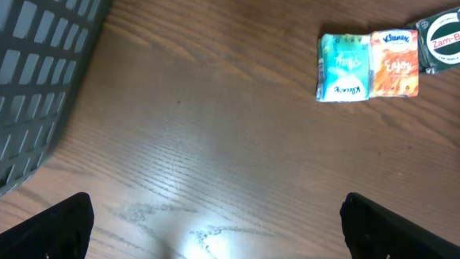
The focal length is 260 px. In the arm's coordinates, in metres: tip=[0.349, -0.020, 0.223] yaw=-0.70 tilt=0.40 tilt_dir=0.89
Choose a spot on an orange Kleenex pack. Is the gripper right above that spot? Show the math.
Orange Kleenex pack: pixel (395, 44)
Where the gripper would land: (215, 133)
Error right in the image ≈ 0.197 m
Error up in the image ≈ 0.106 m
Image right, in the arm's axes = (cos(yaw), sin(yaw)) = (cos(-0.70), sin(-0.70)) = (0.765, -0.644)
Image up, in the arm's axes = (-sin(yaw), cos(yaw)) = (0.644, 0.765)
Move = error right × image right + error up × image up = 0.197 × (0.765, -0.644) + 0.106 × (0.644, 0.765) = (0.219, -0.046) m
Target = tip + move = (0.349, -0.020) + (0.219, -0.046) = (0.568, -0.066) m
Distance to move = √(0.219² + (-0.046)²) = 0.224 m
Lined up (within 0.02 m)? 0.224 ≥ 0.02, so no
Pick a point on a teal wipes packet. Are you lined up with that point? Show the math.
Teal wipes packet: pixel (345, 73)
Where the gripper would land: (215, 133)
Error right in the image ≈ 0.143 m
Error up in the image ≈ 0.073 m
Image right, in the arm's axes = (cos(yaw), sin(yaw)) = (cos(-0.70), sin(-0.70)) = (0.765, -0.644)
Image up, in the arm's axes = (-sin(yaw), cos(yaw)) = (0.644, 0.765)
Move = error right × image right + error up × image up = 0.143 × (0.765, -0.644) + 0.073 × (0.644, 0.765) = (0.156, -0.036) m
Target = tip + move = (0.349, -0.020) + (0.156, -0.036) = (0.505, -0.056) m
Distance to move = √(0.156² + (-0.036)²) = 0.160 m
Lined up (within 0.02 m)? 0.160 ≥ 0.02, so no
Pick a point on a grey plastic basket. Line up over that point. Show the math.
Grey plastic basket: pixel (32, 16)
Where the gripper would land: (215, 133)
Error right in the image ≈ -0.133 m
Error up in the image ≈ 0.100 m
Image right, in the arm's axes = (cos(yaw), sin(yaw)) = (cos(-0.70), sin(-0.70)) = (0.765, -0.644)
Image up, in the arm's axes = (-sin(yaw), cos(yaw)) = (0.644, 0.765)
Move = error right × image right + error up × image up = -0.133 × (0.765, -0.644) + 0.100 × (0.644, 0.765) = (-0.037, 0.162) m
Target = tip + move = (0.349, -0.020) + (-0.037, 0.162) = (0.312, 0.142) m
Distance to move = √((-0.037)² + 0.162²) = 0.166 m
Lined up already (within 0.02 m)? 0.166 ≥ 0.02, so no
